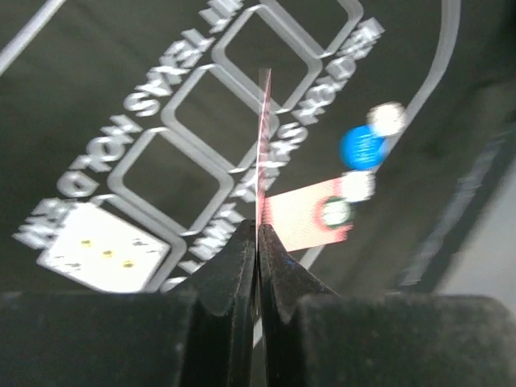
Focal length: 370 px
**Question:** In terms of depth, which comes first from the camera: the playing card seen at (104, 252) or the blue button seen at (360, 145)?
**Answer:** playing card

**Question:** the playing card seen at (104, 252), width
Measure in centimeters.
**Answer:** 9.1

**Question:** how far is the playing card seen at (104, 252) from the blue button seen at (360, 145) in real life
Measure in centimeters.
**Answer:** 29.1

